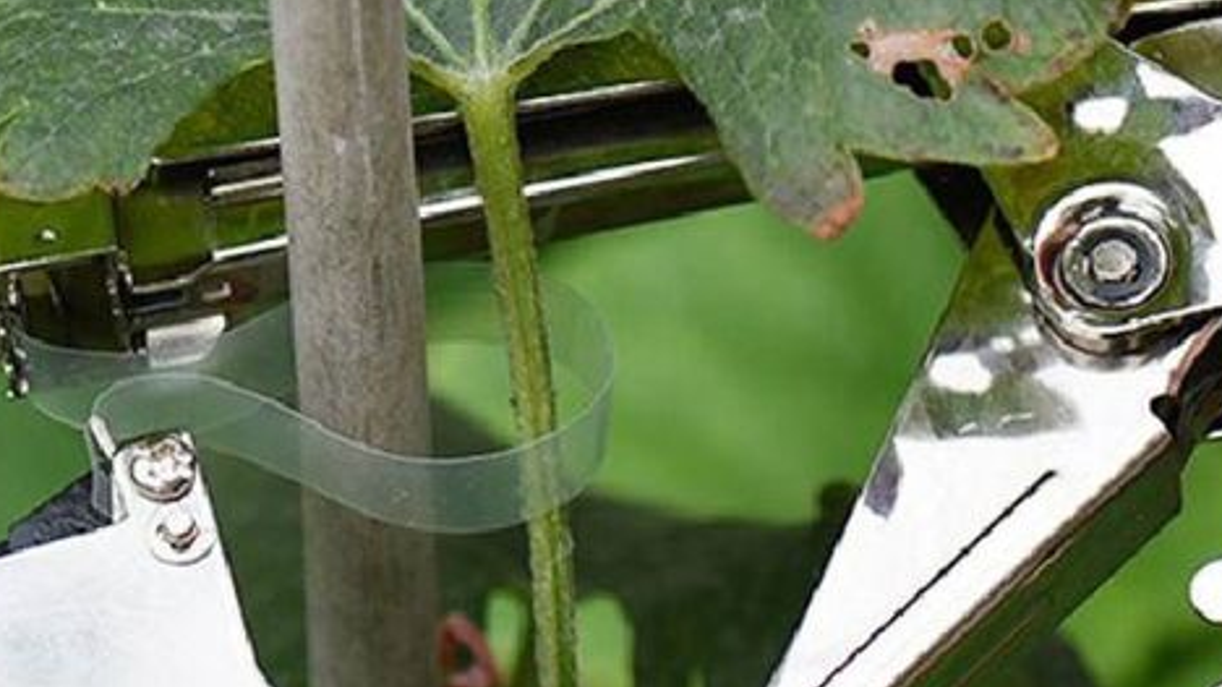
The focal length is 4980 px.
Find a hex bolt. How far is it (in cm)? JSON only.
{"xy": [1116, 262], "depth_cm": 59.5}
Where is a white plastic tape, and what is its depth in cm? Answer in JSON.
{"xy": [338, 463], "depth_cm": 59.7}
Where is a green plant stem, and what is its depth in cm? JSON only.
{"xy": [533, 427], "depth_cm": 60.2}
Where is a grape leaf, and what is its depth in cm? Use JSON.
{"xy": [748, 638], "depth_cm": 71.1}
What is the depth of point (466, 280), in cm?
62.9
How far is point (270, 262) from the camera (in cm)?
60.7
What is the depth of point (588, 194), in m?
0.622
